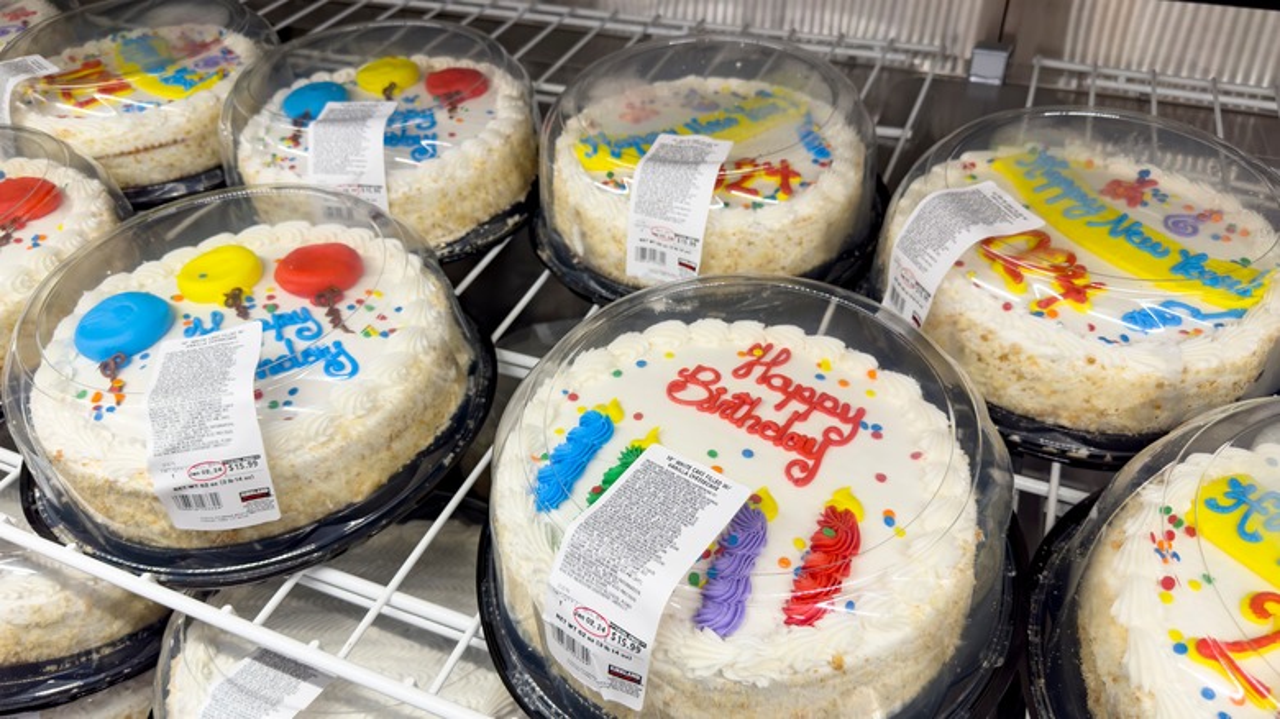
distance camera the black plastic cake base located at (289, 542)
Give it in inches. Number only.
33.0
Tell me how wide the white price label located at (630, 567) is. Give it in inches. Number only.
2.5
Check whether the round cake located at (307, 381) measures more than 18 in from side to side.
no
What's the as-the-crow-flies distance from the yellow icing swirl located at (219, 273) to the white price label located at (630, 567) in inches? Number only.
14.9
